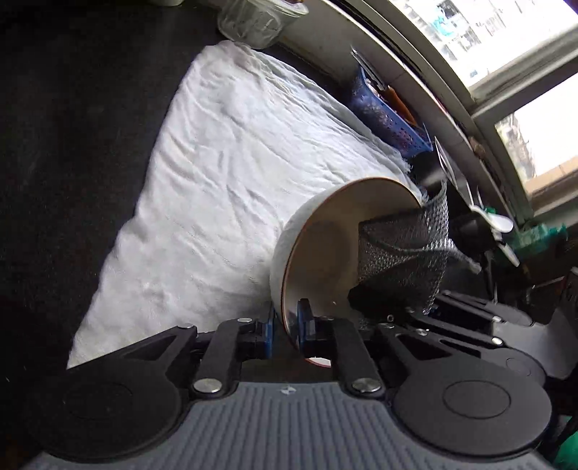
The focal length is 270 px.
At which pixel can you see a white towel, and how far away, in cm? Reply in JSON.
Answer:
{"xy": [217, 163], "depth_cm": 19.1}

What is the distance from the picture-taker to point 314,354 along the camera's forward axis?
96 millimetres

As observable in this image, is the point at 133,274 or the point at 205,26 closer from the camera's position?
the point at 133,274

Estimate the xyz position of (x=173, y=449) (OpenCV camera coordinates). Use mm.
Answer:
(-22, 41, 37)

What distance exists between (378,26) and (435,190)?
29.6 cm

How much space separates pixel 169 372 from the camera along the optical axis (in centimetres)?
6.3

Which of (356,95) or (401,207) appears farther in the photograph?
(356,95)

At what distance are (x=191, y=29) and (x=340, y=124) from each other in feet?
0.74

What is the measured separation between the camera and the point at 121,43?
172 mm

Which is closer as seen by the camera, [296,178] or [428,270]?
[428,270]

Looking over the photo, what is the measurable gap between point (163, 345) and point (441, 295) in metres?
0.18

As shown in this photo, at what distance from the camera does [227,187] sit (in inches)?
7.44

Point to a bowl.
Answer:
[324,246]

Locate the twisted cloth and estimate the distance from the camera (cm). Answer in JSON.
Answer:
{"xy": [400, 253], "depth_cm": 15.3}

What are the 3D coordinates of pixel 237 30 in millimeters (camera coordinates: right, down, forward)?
(-61, -256, 252)

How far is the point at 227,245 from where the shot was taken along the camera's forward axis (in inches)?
6.79

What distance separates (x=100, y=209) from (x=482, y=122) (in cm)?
66.7

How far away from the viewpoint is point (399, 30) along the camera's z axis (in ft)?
1.14

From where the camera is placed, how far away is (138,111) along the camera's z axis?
6.49 inches

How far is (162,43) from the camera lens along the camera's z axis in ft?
0.66
